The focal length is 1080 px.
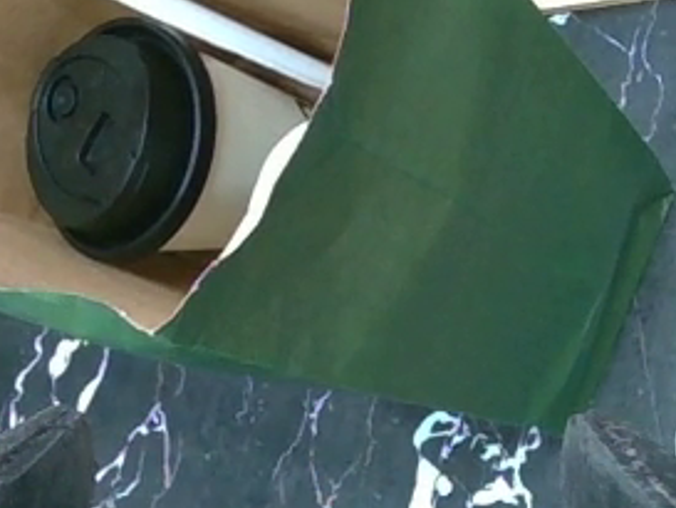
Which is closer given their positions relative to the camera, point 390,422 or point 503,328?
point 503,328

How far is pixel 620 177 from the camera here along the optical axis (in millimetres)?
370

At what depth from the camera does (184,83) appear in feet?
1.27

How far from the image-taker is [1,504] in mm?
114

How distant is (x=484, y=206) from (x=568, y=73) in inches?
1.96

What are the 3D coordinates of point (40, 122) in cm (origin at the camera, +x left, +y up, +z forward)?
(11.1, 4.9, 41.0)

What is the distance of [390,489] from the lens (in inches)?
18.10

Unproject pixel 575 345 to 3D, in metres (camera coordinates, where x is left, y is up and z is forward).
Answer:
(-0.085, -0.033, 0.382)

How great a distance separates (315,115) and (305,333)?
0.06 m

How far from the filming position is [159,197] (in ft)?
1.26

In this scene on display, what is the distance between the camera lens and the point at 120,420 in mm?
538

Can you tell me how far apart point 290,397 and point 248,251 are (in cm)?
28.9

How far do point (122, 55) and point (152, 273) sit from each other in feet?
0.28

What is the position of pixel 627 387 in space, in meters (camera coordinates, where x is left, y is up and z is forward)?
(-0.115, -0.053, 0.421)

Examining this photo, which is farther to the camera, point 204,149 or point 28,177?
point 28,177

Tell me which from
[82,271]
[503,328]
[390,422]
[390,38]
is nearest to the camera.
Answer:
[390,38]

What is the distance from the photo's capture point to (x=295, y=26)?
1.406 ft

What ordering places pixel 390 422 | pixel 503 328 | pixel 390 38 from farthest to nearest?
pixel 390 422
pixel 503 328
pixel 390 38

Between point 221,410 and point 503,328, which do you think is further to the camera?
point 221,410

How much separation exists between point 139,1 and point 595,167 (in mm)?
173

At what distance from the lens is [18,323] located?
586 millimetres

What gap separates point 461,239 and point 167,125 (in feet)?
0.45

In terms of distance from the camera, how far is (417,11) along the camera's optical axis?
236 millimetres
